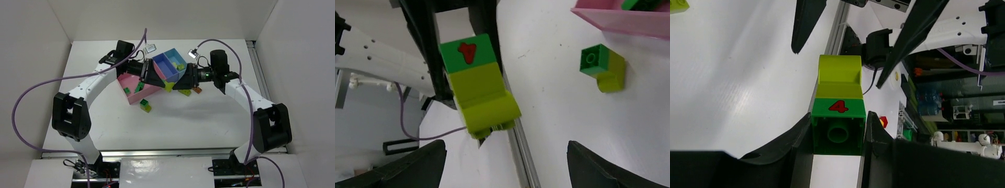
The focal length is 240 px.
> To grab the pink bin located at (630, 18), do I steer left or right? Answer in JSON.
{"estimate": "right"}
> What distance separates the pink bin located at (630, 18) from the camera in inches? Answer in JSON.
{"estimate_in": 10.7}
